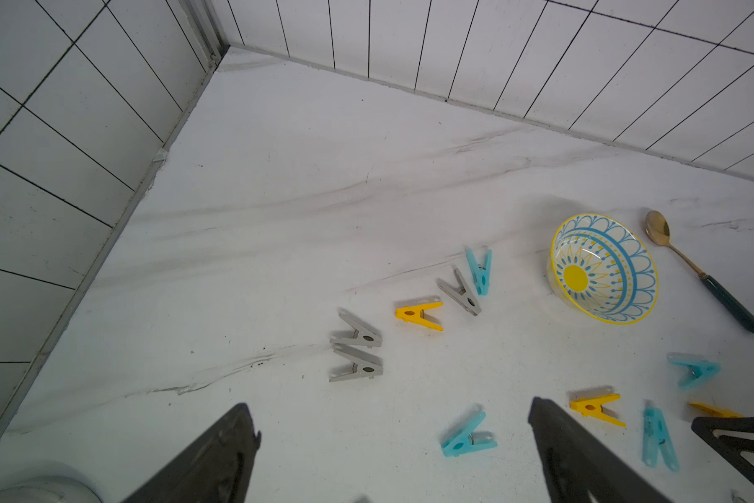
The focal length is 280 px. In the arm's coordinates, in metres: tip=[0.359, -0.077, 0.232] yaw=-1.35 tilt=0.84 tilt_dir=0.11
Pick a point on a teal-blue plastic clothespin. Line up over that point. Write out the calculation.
Teal-blue plastic clothespin: pixel (479, 271)
Spot straight below the gripper: (359, 381)
Gap right in the picture ≈ 0.142 m
Gap up in the picture ≈ 0.117 m
Picture right, in the arm's axes = (cos(yaw), sin(yaw)) = (cos(-1.35), sin(-1.35)) = (0.219, -0.976)
Picture up, in the arm's axes = (-sin(yaw), cos(yaw)) = (0.976, 0.219)
Move = gap right × picture right + gap up × picture up = 0.142 × (0.219, -0.976) + 0.117 × (0.976, 0.219) = (0.145, -0.113) m
Goal = tip + move = (0.359, -0.077) + (0.145, -0.113) = (0.504, -0.190) m
Length of the move = √(0.145² + (-0.113)²) = 0.184 m
Already lined up (within 0.02 m)? 0.184 ≥ 0.02, so no
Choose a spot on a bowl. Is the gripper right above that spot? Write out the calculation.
Bowl: pixel (602, 271)
Spot straight below the gripper: (359, 381)
Gap right in the picture ≈ 0.298 m
Gap up in the picture ≈ 0.119 m
Picture right, in the arm's axes = (cos(yaw), sin(yaw)) = (cos(-1.35), sin(-1.35)) = (0.219, -0.976)
Picture up, in the arm's axes = (-sin(yaw), cos(yaw)) = (0.976, 0.219)
Move = gap right × picture right + gap up × picture up = 0.298 × (0.219, -0.976) + 0.119 × (0.976, 0.219) = (0.181, -0.265) m
Goal = tip + move = (0.359, -0.077) + (0.181, -0.265) = (0.540, -0.342) m
Length of the move = √(0.181² + (-0.265)²) = 0.321 m
Lined up (within 0.02 m)? 0.321 ≥ 0.02, so no
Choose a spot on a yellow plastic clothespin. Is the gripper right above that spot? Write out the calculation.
Yellow plastic clothespin: pixel (588, 405)
Spot straight below the gripper: (359, 381)
Gap right in the picture ≈ 0.251 m
Gap up in the picture ≈ -0.024 m
Picture right, in the arm's axes = (cos(yaw), sin(yaw)) = (cos(-1.35), sin(-1.35)) = (0.219, -0.976)
Picture up, in the arm's axes = (-sin(yaw), cos(yaw)) = (0.976, 0.219)
Move = gap right × picture right + gap up × picture up = 0.251 × (0.219, -0.976) + (-0.024) × (0.976, 0.219) = (0.032, -0.250) m
Goal = tip + move = (0.359, -0.077) + (0.032, -0.250) = (0.391, -0.327) m
Length of the move = √(0.032² + (-0.250)²) = 0.252 m
Lined up (within 0.02 m)? 0.252 ≥ 0.02, so no
